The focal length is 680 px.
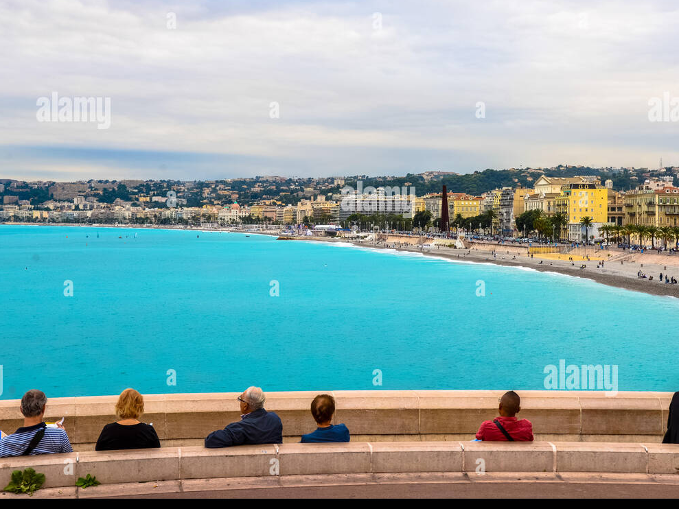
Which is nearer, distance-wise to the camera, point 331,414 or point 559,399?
point 331,414

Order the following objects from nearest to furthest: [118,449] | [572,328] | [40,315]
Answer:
[118,449], [572,328], [40,315]

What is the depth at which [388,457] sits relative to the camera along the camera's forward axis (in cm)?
543

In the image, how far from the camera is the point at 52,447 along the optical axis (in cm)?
543

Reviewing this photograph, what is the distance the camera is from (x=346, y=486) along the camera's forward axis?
204 inches

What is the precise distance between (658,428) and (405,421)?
2.80 metres

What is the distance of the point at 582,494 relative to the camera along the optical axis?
4.96 meters

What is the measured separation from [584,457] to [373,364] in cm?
2783

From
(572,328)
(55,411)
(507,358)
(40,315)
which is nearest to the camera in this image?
(55,411)

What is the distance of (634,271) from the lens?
74.9 metres

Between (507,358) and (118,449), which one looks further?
(507,358)

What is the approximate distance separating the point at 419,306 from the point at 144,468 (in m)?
48.9

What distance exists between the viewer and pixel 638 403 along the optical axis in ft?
24.1

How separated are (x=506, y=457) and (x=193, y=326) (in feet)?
136

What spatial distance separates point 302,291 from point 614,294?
2858cm

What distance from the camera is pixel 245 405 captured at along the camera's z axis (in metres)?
5.76

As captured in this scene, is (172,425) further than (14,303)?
No

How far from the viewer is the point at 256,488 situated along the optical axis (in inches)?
202

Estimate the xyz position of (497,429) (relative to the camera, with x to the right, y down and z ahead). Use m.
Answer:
(1.33, 1.47, 5.70)

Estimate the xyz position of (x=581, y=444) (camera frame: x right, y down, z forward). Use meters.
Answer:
(2.01, 1.58, 5.56)

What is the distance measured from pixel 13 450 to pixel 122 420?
2.61 ft

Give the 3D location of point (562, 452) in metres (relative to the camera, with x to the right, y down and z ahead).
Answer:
(1.79, 1.59, 5.40)

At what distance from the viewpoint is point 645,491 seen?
5014mm
